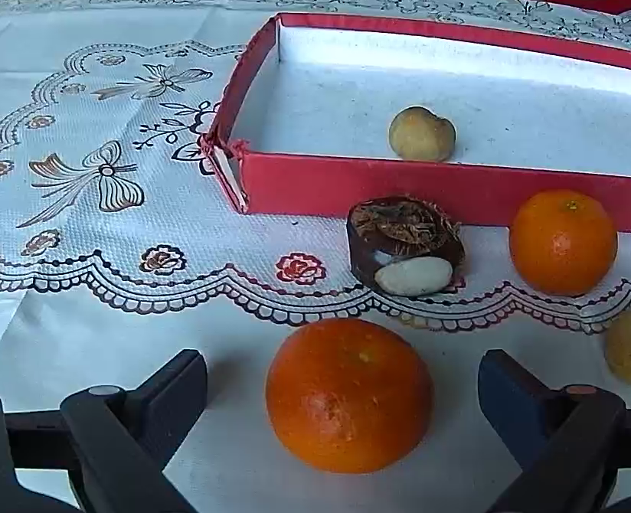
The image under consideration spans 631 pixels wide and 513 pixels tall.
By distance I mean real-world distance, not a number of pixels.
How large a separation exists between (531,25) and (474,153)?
32.6cm

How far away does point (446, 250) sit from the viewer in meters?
0.20

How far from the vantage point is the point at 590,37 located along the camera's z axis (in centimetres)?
50.7

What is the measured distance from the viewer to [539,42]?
0.36 meters

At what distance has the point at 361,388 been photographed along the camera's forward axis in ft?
0.45

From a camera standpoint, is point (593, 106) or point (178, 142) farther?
point (593, 106)

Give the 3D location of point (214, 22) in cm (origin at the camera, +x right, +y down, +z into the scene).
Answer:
(-8.7, -19.6, 45.2)

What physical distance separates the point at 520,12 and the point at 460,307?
19.25 inches

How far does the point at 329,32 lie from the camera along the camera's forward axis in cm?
36.2

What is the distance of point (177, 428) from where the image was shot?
0.403 ft

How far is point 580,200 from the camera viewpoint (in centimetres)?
19.9

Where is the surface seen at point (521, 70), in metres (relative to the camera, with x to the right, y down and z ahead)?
(0.144, -0.130, 0.371)

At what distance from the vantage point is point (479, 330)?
19.2 centimetres

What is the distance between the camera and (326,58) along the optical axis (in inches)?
14.61

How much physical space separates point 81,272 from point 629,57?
1.280 ft

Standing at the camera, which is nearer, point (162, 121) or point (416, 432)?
point (416, 432)

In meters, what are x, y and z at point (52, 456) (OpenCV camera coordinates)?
(-0.047, 0.036, 0.090)

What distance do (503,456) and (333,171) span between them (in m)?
0.12

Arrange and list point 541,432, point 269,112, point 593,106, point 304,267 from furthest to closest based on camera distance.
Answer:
point 593,106 > point 269,112 > point 304,267 > point 541,432

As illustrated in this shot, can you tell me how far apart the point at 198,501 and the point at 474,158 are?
0.708ft

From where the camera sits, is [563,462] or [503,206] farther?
[503,206]

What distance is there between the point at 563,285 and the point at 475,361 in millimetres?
48

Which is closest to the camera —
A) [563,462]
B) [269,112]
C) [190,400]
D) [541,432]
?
[563,462]
